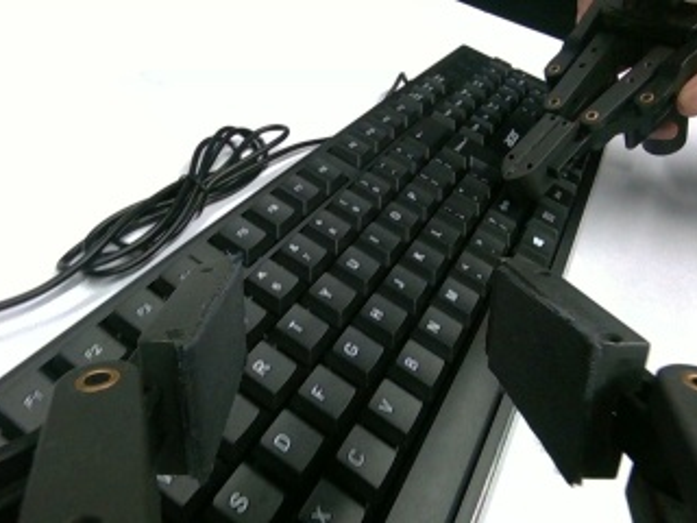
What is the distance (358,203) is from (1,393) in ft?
0.468

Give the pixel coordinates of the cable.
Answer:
(168, 205)

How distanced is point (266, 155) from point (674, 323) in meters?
0.216

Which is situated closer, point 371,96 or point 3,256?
point 3,256

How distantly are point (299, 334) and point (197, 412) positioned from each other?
0.084 m

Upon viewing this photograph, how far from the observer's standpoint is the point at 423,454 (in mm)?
139

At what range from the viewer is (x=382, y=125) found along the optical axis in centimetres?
25.6

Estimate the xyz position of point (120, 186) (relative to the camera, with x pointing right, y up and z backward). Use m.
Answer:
(-0.104, 0.034, -0.210)

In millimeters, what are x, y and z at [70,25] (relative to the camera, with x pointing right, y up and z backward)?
(-182, 155, -300)

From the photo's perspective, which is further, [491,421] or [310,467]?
[491,421]

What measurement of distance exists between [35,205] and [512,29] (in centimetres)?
47.9

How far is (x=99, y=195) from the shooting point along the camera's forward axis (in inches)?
8.02

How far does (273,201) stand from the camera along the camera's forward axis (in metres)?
0.193

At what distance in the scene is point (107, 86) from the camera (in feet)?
0.859

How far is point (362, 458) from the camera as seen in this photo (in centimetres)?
13.3

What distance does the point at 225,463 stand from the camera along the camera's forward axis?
125 millimetres

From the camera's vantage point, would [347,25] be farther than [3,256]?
Yes

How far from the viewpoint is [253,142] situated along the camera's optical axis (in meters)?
0.252

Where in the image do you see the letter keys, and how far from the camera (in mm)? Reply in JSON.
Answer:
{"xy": [393, 216], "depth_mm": 207}
